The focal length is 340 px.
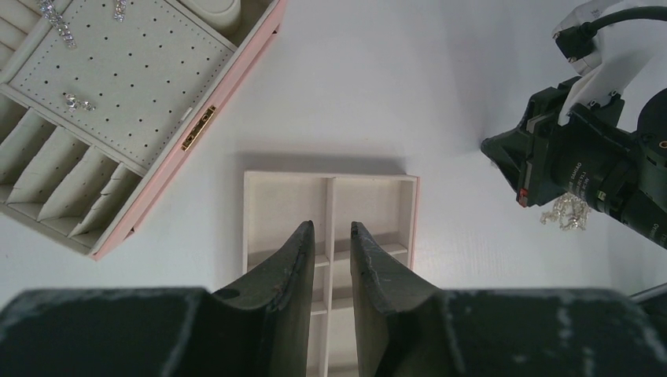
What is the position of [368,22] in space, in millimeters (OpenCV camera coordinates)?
(33, -166, 332)

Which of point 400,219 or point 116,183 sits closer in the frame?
point 116,183

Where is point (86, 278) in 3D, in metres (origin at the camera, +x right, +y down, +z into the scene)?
(-0.221, 0.079, 0.298)

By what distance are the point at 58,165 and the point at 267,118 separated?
0.533ft

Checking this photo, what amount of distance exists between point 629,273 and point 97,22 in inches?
25.41

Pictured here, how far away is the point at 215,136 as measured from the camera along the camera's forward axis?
311mm

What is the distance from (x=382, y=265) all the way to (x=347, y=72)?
0.902 ft

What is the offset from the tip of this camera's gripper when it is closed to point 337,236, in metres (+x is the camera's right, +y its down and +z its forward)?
(0.003, 0.030, 0.196)

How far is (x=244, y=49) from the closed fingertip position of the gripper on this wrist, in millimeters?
151

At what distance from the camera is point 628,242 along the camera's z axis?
17.71 inches

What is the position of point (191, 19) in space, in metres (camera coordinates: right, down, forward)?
(-0.097, -0.116, 0.227)

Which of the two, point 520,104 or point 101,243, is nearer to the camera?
point 101,243

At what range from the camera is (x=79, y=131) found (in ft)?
0.713

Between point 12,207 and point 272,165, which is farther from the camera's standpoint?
point 272,165

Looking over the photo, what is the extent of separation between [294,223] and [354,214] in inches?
2.43

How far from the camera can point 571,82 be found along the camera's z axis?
0.256 metres

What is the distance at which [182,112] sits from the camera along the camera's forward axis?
0.762 feet

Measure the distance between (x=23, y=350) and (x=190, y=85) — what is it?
23.1 centimetres

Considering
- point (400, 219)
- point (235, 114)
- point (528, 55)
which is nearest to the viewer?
point (235, 114)

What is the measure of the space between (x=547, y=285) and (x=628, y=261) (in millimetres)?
135

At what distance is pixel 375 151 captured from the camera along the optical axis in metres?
0.349

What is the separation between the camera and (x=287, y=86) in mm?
321

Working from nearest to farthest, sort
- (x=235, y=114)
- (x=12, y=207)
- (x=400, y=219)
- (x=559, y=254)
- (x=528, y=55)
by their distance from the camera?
1. (x=12, y=207)
2. (x=235, y=114)
3. (x=400, y=219)
4. (x=528, y=55)
5. (x=559, y=254)

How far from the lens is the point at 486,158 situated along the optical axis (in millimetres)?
382

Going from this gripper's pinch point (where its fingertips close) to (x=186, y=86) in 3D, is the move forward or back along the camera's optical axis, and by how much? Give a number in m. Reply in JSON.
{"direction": "forward", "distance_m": 0.082}

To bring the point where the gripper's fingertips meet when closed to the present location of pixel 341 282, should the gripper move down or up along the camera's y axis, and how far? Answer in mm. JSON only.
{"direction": "down", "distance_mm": 78}

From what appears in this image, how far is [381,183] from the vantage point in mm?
352
